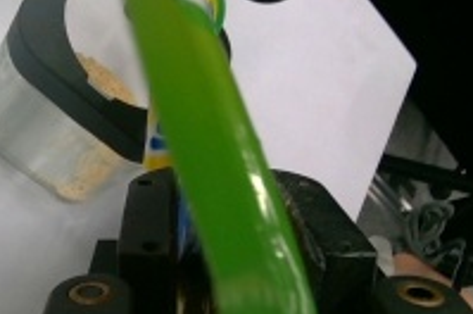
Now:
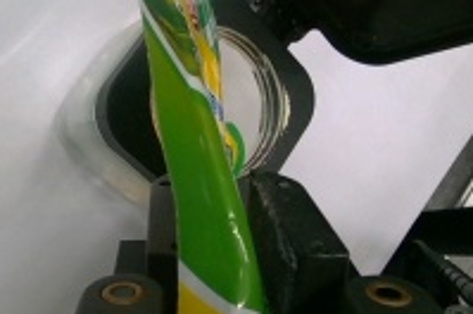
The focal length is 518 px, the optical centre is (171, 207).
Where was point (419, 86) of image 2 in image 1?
[327, 104]
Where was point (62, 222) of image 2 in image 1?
out of view
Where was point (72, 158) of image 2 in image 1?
out of view
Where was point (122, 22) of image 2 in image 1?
hidden
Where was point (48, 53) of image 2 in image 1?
out of view
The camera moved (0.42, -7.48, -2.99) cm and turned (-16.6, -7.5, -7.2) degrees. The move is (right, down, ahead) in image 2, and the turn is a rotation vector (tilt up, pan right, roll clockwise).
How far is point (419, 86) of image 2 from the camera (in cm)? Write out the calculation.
Match in image 1: (327, 104)
Lens distortion: small
Without the rotation = (327, 104) rotated by (16.6, 7.5, 7.2) degrees = (451, -48)
Parallax in y = -48 - 86 = -134 px
Pixels from centre = -48 - 207 = -255 px
Depth = (focal length × move down - pixels from centre × move ahead) / parallax = (518 × (-7.48) - (-255) × (-2.99)) / (-134) = (-3874.64 - 762.45) / (-134) = -4637.09 / (-134) = 34.6 cm
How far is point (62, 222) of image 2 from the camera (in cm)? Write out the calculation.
Match in image 1: out of view, so can't triangulate
Depth by eye ≈ 25.3 cm
